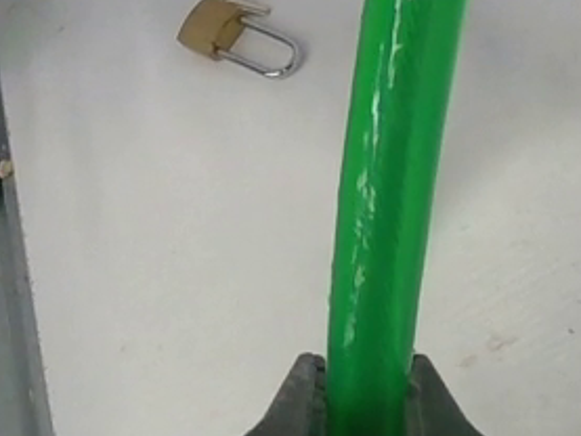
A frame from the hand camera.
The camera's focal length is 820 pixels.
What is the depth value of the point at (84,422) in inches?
14.9
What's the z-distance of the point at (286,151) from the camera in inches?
15.4
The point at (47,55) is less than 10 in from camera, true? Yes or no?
No.
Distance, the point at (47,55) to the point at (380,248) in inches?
17.5
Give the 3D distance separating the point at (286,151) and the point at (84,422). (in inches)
6.1
